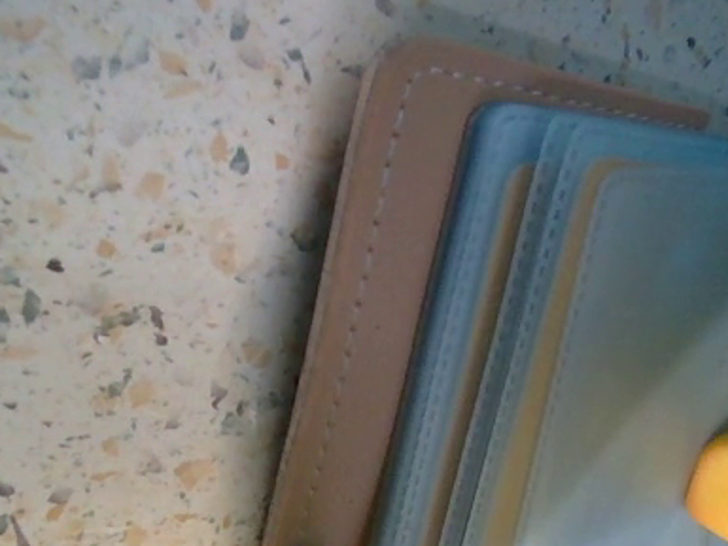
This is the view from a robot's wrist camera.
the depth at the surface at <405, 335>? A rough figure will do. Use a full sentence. Looking through the camera, the surface at <405, 335> is about 84 mm away.
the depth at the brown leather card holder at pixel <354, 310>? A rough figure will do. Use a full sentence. Looking through the camera, the brown leather card holder at pixel <354, 310> is about 80 mm away.
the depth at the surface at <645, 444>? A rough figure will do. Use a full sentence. Looking through the camera, the surface at <645, 444> is about 113 mm away.
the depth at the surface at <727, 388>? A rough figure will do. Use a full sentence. Looking through the camera, the surface at <727, 388> is about 123 mm away.
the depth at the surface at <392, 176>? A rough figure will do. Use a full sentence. Looking through the camera, the surface at <392, 176> is about 78 mm away.
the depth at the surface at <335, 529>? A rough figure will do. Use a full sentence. Looking through the camera, the surface at <335, 529> is about 87 mm away.
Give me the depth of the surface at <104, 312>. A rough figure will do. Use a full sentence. The distance between the lens and the surface at <104, 312> is 68 mm.
